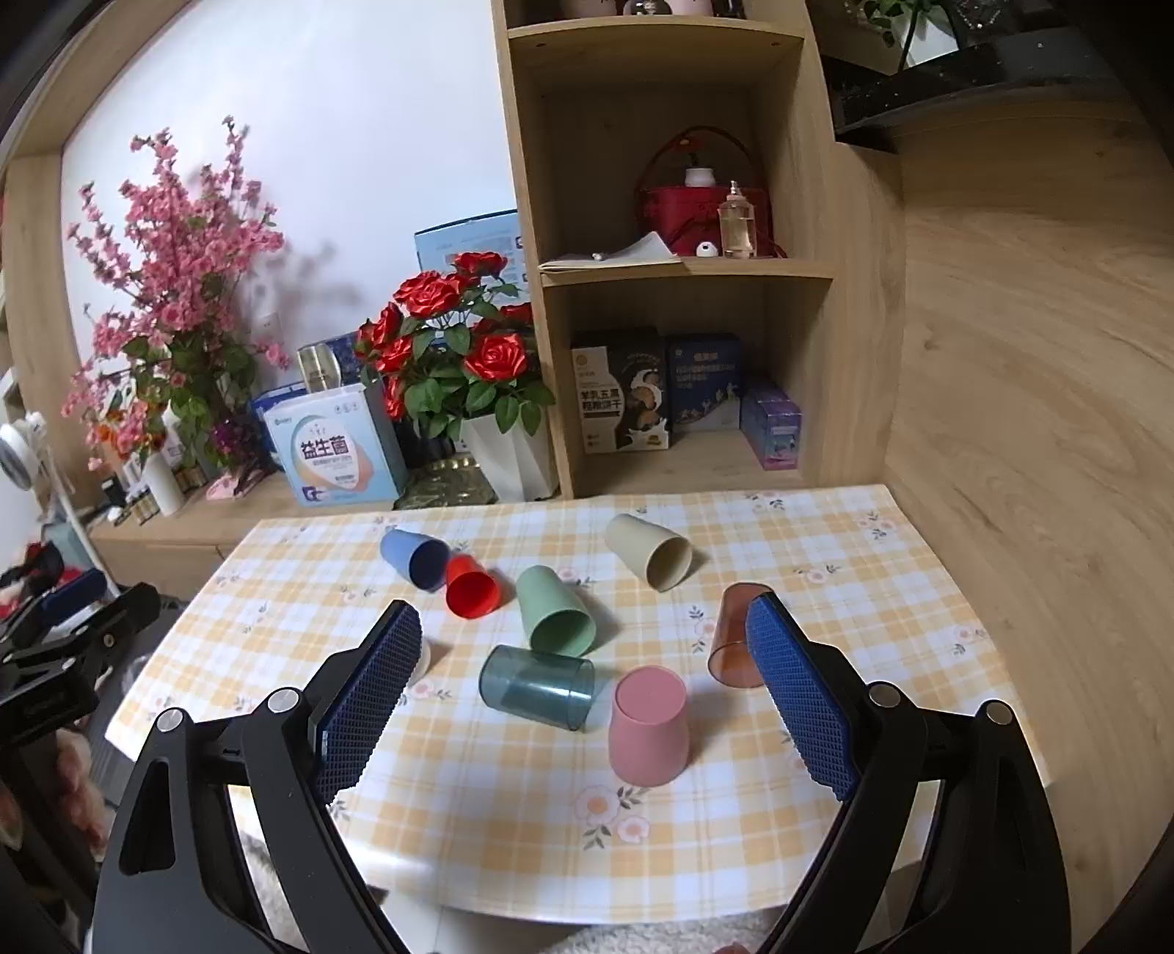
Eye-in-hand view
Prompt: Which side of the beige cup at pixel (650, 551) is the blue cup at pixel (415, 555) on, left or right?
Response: left

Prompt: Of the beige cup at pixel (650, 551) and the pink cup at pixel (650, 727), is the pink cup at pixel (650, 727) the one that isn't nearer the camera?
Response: no

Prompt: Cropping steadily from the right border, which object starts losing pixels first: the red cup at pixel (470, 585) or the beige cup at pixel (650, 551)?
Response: the beige cup

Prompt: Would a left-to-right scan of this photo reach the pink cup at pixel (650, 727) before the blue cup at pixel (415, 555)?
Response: no

